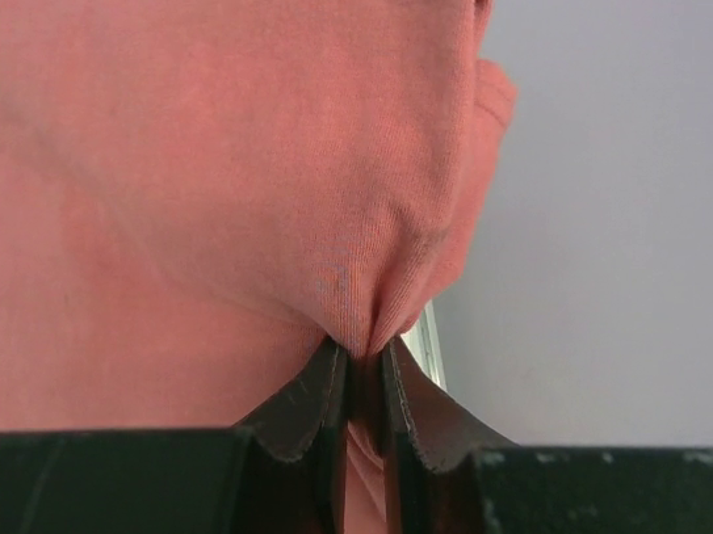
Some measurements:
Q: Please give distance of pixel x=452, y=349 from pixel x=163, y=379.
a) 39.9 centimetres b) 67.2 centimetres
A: a
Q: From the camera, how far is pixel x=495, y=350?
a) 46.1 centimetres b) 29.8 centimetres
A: a
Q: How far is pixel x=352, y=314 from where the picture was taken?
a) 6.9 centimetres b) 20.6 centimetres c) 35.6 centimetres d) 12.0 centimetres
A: d
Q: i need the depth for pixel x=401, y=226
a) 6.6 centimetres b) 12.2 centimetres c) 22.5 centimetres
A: b
